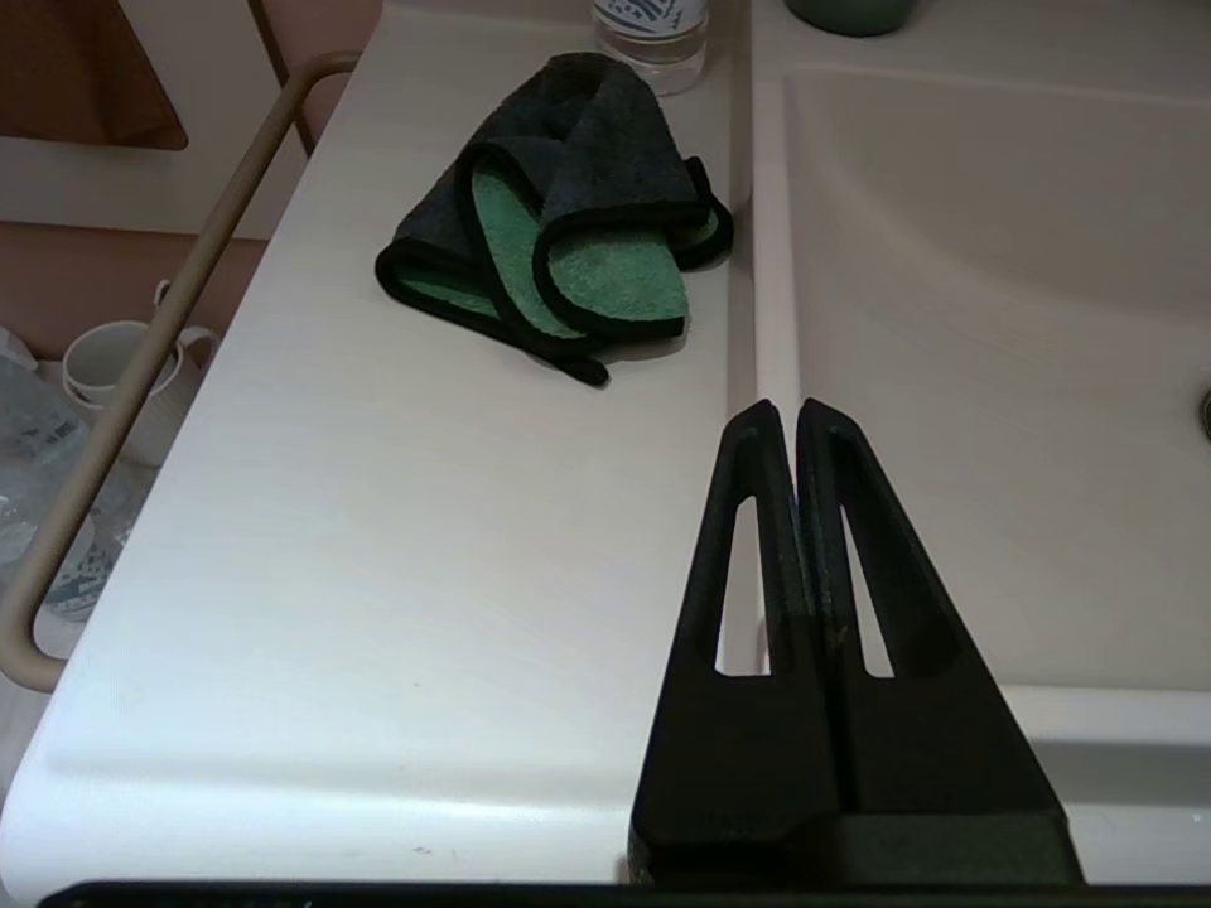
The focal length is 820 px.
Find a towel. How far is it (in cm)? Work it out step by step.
Position in the image: (549, 241)
Edge pixels: (466, 146), (684, 326)
Span in pixels = sqrt((684 - 466)^2 + (326 - 146)^2) = 283 px
Physical span: about 12.8 cm
Depth = focal length * physical span / span in pixels = 820 * 12.8 / 283 = 37.1 cm
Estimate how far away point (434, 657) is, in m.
0.279
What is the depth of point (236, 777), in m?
0.251
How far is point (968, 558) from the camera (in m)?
0.369
